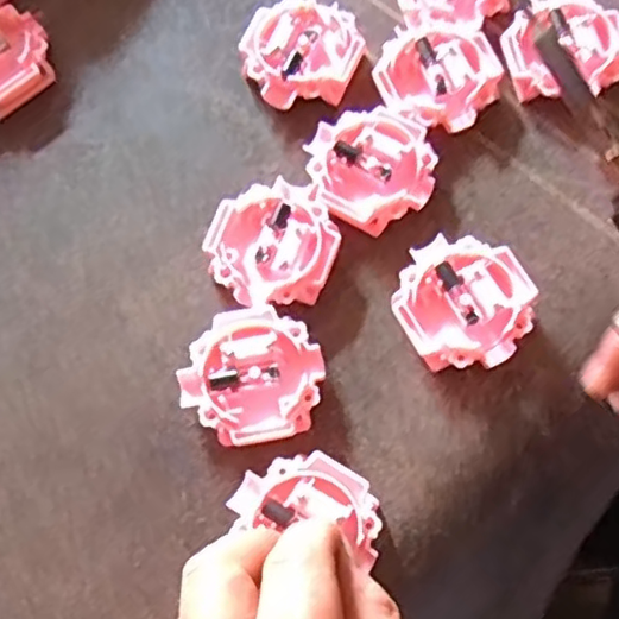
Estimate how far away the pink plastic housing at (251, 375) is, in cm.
29.3
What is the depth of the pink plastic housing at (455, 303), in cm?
29.7
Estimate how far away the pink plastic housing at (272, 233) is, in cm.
31.1
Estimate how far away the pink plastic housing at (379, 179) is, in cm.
31.7
